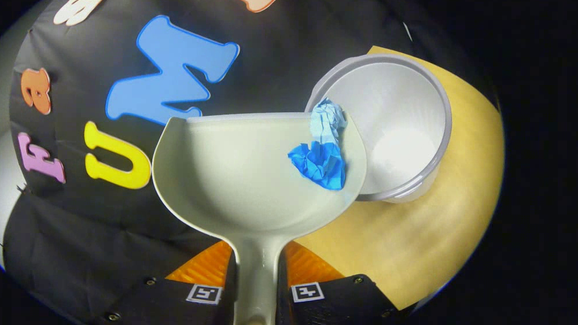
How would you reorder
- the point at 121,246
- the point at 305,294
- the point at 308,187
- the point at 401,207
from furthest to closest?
the point at 121,246
the point at 401,207
the point at 308,187
the point at 305,294

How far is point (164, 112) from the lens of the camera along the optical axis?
452 millimetres

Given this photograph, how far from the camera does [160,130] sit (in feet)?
1.558

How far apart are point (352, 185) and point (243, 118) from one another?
131 mm

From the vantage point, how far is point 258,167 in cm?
17.3

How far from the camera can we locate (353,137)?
0.172 m

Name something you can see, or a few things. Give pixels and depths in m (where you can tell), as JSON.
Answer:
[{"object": "pale dustpan", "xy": [238, 177], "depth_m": 0.167}, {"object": "dark blue paper ball", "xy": [320, 161], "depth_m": 0.167}, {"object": "white garbage bin", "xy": [400, 137]}, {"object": "light blue paper ball", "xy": [326, 119], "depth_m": 0.180}]

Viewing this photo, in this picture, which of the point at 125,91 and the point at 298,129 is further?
the point at 125,91

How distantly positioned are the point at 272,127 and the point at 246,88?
405mm

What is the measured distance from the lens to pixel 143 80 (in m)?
0.369

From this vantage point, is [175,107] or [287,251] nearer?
[287,251]

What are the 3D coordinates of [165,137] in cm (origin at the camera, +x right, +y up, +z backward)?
(-12.1, 2.8, -15.3)

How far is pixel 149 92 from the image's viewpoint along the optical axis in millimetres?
397

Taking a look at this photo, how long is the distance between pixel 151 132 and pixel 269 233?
0.562m

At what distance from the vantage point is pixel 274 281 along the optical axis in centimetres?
9.1

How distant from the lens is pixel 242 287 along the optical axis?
0.085 m

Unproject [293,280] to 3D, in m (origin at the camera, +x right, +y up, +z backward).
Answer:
(0.005, -0.074, -0.084)

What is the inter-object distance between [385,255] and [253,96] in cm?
60.4
